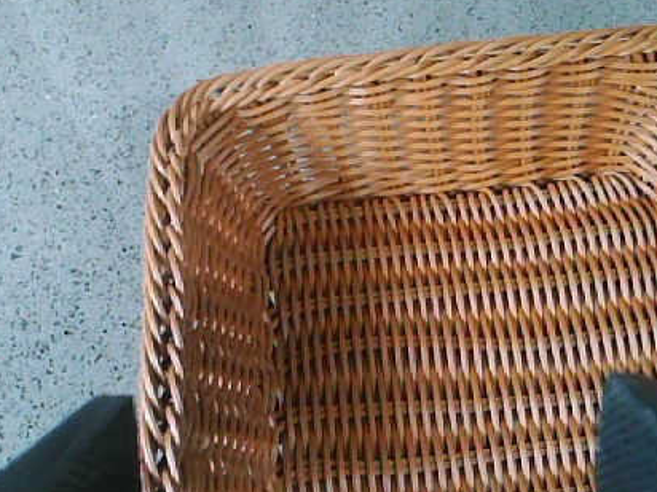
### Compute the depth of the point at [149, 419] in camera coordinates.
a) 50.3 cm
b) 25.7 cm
b) 25.7 cm

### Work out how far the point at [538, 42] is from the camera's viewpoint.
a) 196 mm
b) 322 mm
b) 322 mm

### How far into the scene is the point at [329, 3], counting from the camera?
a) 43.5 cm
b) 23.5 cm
a) 43.5 cm

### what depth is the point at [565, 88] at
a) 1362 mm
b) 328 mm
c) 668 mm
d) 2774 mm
b) 328 mm

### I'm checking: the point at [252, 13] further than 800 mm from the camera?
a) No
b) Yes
a) No

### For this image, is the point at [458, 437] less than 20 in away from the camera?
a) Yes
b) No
a) Yes

